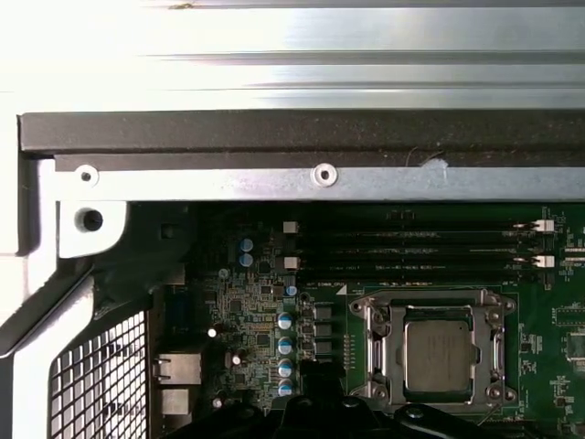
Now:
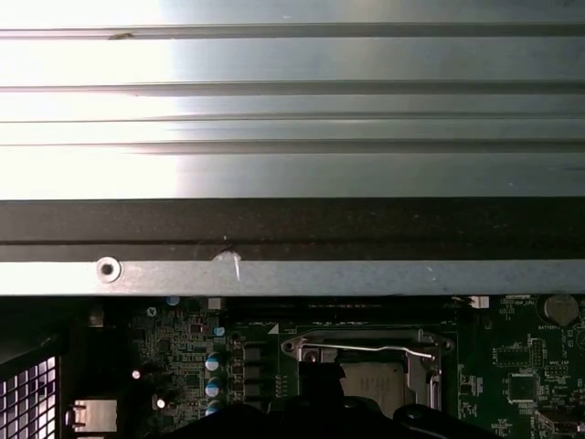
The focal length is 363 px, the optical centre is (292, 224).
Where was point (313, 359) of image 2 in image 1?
[382, 319]
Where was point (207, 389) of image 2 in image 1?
[280, 346]
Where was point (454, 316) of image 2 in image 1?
[516, 277]
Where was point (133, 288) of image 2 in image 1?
[348, 192]
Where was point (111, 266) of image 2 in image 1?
[328, 172]
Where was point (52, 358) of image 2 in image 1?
[141, 313]
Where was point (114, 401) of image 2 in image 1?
[198, 355]
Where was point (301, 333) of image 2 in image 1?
[368, 293]
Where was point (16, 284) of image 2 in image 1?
[238, 190]
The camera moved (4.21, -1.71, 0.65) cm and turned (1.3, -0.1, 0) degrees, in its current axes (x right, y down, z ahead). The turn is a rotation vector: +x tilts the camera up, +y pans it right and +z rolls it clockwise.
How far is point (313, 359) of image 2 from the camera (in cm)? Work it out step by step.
Same point in image 1: (382, 319)
Lens distortion: small
Corrected for the turn = (382, 319) rotated by (-1.3, 0.1, 0) degrees = (383, 328)
Parallax in x = 383 − 313 = 70 px
Pixels from centre = 383 − 292 = 91 px
Depth = (focal length × move right − pixels from centre × move ahead) ÷ parallax = (363 × 4.21 − 91 × 0.65) ÷ 70 = (1528.23 − 59.15) ÷ 70 = 1469.08 ÷ 70 = 21.0 cm
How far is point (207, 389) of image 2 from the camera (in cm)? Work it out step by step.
Same point in image 1: (280, 346)
Lens distortion: small
Corrected for the turn = (280, 346) rotated by (-1.3, 0.1, 0) degrees = (281, 355)
Parallax in x = 281 − 207 = 74 px
Pixels from centre = 281 − 292 = -11 px
Depth = (focal length × move right − pixels from centre × move ahead) ÷ parallax = (363 × 4.21 − (-11) × 0.65) ÷ 74 = (1528.23 − (-7.15)) ÷ 74 = 1535.38 ÷ 74 = 20.7 cm
